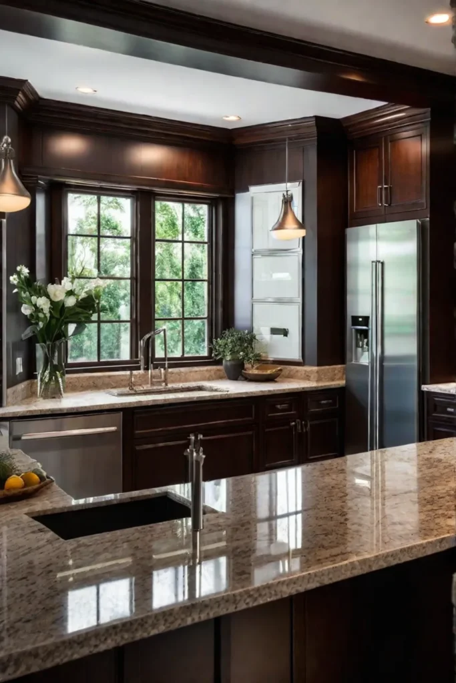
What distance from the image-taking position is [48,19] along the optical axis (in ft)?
9.12

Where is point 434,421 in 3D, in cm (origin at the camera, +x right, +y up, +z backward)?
(134, -51, -441)

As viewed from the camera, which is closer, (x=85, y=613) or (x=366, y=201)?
(x=85, y=613)

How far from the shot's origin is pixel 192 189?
5203 mm

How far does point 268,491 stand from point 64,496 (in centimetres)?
66

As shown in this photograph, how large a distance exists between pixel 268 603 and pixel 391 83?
3.08 meters

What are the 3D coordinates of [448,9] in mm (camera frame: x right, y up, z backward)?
(992, 1494, -3068)

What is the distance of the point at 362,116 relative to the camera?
4859 millimetres

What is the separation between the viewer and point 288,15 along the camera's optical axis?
10.2 feet

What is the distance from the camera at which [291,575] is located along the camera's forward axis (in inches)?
59.2

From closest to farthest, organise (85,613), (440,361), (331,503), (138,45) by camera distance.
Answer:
(85,613), (331,503), (138,45), (440,361)

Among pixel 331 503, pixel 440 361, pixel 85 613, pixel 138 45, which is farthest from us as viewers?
pixel 440 361

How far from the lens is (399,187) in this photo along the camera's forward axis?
472 centimetres

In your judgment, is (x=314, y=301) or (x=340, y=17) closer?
(x=340, y=17)

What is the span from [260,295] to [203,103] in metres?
1.50

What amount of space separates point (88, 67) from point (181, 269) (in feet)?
5.90

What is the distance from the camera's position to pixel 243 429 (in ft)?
15.3

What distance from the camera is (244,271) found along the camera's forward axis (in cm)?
542

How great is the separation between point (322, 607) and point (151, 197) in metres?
3.88

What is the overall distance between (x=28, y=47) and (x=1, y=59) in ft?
0.87

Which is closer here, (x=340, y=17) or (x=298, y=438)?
(x=340, y=17)

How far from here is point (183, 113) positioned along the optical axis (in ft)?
15.8

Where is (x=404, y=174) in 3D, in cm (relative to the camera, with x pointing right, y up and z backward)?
(121, 115, -469)
